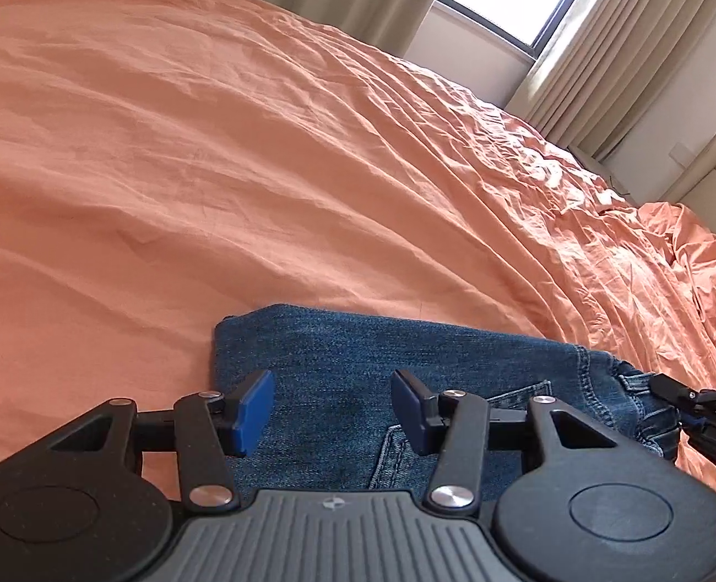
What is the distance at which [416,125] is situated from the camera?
1.792 ft

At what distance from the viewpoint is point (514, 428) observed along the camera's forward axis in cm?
9.5

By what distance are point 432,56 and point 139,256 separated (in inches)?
60.63

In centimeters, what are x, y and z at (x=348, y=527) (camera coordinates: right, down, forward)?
(-0.1, 3.6, 5.5)

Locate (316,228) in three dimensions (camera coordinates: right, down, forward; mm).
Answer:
(-31, -47, 305)

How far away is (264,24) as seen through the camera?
59.7 cm

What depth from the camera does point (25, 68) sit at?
9.82 inches

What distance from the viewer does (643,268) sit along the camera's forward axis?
0.706 metres

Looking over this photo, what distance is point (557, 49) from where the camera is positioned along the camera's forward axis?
1283 millimetres

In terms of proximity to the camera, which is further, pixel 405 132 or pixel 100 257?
pixel 405 132

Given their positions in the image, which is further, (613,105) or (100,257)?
(613,105)

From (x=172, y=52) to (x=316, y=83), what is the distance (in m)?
0.190

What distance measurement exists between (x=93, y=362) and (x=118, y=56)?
345 mm

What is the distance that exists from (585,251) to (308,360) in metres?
0.556

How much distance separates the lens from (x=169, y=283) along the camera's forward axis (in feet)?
0.710

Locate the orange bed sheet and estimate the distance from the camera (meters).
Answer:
(165, 158), 0.272 meters

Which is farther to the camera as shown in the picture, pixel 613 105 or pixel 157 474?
pixel 613 105

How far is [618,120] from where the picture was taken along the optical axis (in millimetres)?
1487
